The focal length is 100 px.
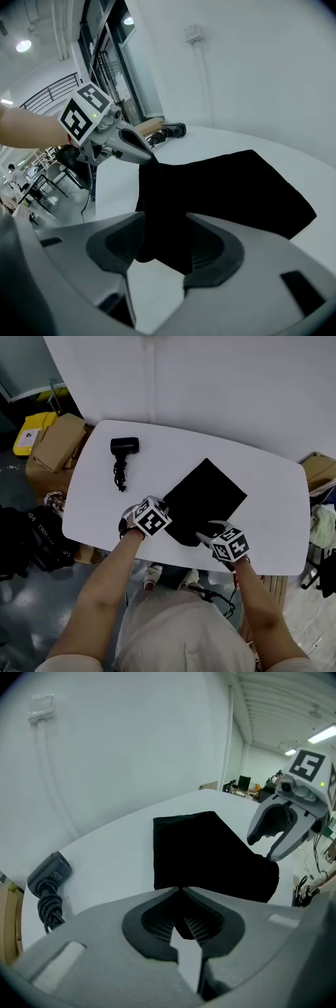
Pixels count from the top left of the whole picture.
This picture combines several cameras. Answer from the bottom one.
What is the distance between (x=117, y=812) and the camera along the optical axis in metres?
0.445

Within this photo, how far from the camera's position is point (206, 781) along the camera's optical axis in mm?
1002

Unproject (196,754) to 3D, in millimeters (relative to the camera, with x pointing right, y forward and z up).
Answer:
(224, 669, 743)

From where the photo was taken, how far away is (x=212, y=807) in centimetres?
42.6

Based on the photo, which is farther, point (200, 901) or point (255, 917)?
point (200, 901)

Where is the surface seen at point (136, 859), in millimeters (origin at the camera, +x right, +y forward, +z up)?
(-77, 240, -49)

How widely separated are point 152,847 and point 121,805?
31.6cm

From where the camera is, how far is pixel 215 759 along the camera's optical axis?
95.5cm

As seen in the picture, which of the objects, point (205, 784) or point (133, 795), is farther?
point (205, 784)

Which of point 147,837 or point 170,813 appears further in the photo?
point 170,813

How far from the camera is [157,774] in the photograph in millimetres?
516

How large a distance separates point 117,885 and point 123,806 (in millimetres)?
383

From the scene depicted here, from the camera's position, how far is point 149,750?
406mm

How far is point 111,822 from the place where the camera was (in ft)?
1.274

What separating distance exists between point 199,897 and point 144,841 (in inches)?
9.25

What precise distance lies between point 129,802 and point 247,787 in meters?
3.813

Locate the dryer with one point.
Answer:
(52, 872)

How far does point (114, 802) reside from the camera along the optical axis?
416 mm
